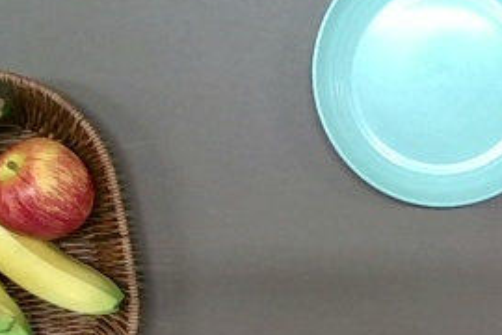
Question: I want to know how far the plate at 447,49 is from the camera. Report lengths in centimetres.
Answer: 54.8 centimetres.

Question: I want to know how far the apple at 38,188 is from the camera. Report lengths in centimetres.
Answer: 51.0 centimetres.

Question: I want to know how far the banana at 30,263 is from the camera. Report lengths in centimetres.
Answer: 54.4 centimetres.

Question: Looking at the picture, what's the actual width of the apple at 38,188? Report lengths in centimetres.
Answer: 7.4 centimetres.

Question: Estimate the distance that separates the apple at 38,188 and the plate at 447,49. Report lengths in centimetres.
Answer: 31.8 centimetres.

